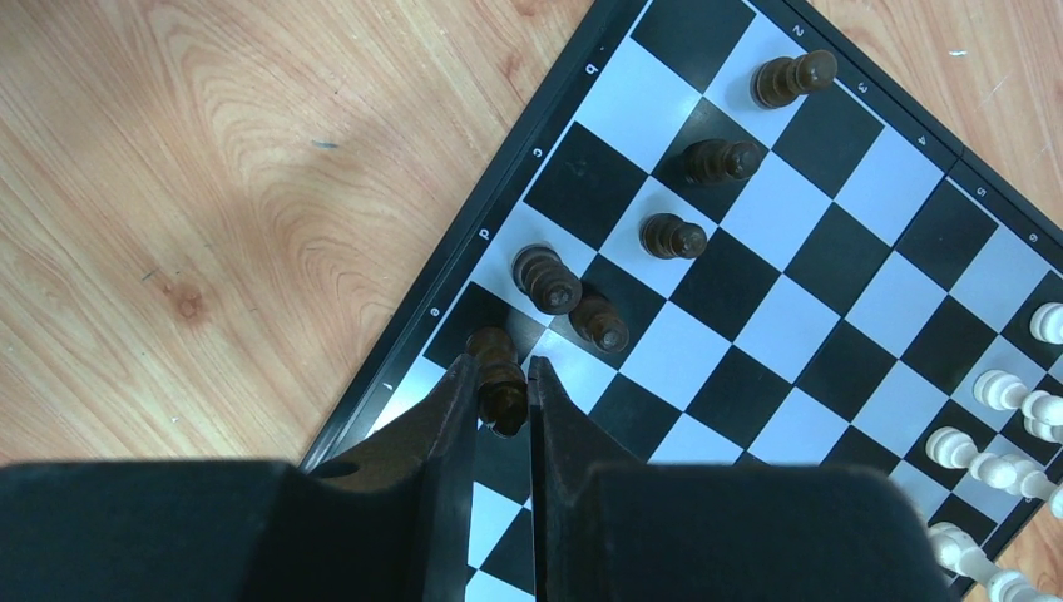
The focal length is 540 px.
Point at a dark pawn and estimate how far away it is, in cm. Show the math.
Location: (787, 78)
Opposite edges: (753, 94), (835, 58)
Size in the image = √((835 - 753)² + (94 - 58)²) = 90 px
Real size ≈ 2.7 cm
Distance = focal length · real size / size in the image = 540 · 2.7 / 90 = 16.2 cm
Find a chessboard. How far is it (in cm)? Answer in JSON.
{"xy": [817, 337], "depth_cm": 20.5}
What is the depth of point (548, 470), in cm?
7.4
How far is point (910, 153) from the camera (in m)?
0.20
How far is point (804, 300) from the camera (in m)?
0.20
